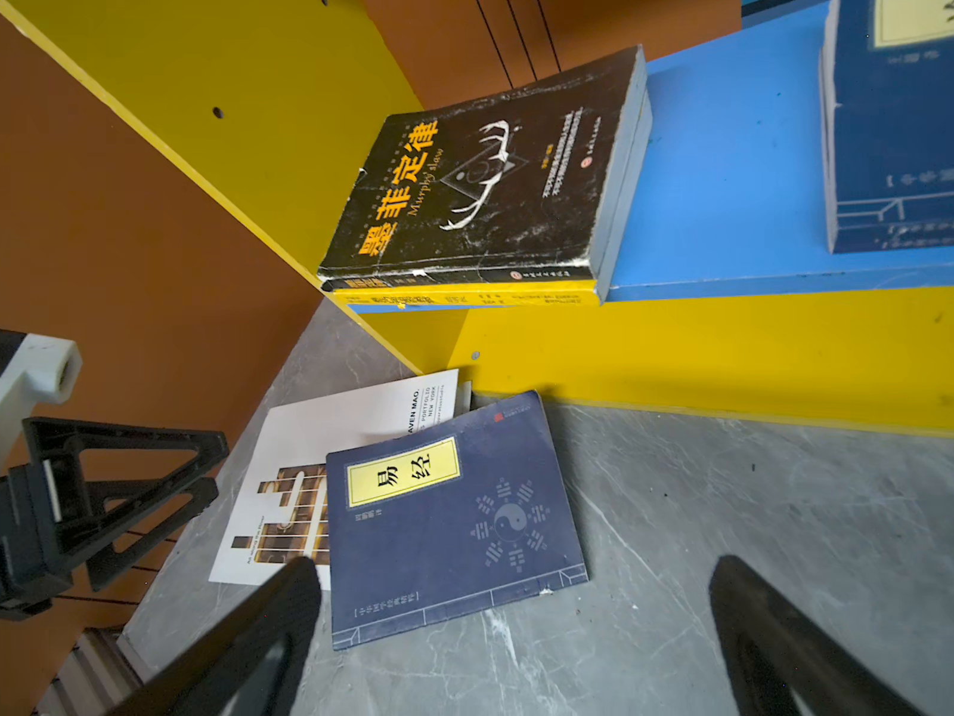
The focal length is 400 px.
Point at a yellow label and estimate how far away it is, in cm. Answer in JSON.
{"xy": [392, 475], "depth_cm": 32.8}
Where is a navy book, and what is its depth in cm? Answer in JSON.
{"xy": [448, 515], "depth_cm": 30.5}
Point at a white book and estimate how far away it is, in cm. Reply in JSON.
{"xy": [277, 523], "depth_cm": 39.4}
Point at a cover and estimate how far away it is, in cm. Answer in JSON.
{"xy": [480, 187], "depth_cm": 24.9}
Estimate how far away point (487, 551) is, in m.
0.288
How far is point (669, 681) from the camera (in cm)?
22.8
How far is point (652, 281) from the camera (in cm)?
19.6
